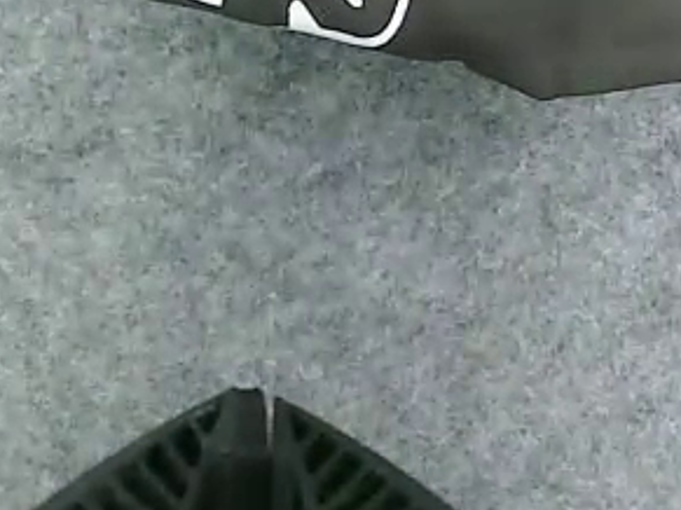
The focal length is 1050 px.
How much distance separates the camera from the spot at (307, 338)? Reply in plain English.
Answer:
267 mm from the camera.
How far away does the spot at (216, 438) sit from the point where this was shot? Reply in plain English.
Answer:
Roughly 125 mm from the viewpoint.
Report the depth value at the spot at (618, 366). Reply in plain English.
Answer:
273 mm or so.
